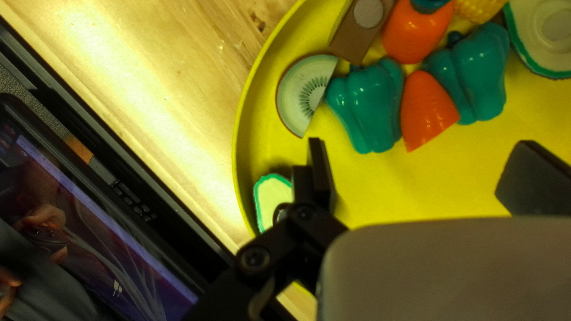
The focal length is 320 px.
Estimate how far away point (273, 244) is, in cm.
9.8
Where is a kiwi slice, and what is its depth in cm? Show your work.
Pixel: (300, 92)
Endpoints: (284, 124), (318, 54)
Size in the image = √((318 − 284)² + (124 − 54)²) = 78 px
True size ≈ 4.3 cm
Depth = focal length × true size / size in the image = 320 × 4.3 / 78 = 17.6 cm
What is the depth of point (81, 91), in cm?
19.6
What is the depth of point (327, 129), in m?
0.21
